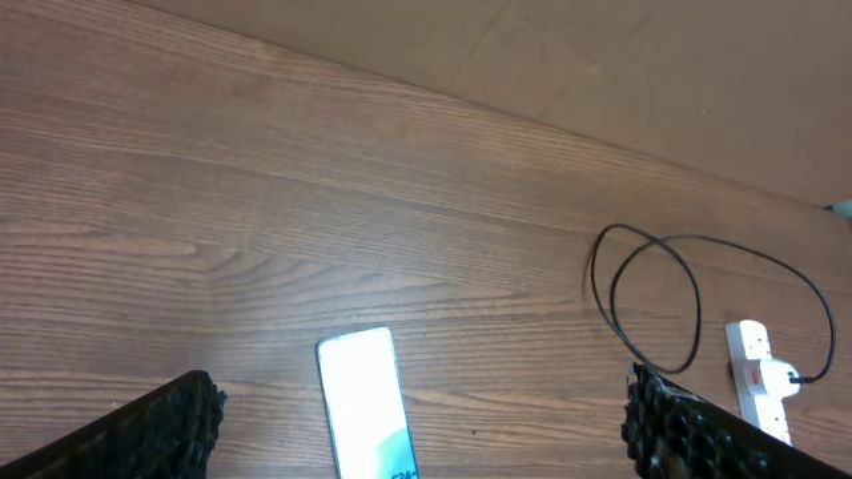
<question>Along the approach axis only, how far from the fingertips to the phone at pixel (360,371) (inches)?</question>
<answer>10.1 in</answer>
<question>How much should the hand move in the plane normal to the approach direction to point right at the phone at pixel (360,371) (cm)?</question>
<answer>6.6 cm left, 23.4 cm down</answer>
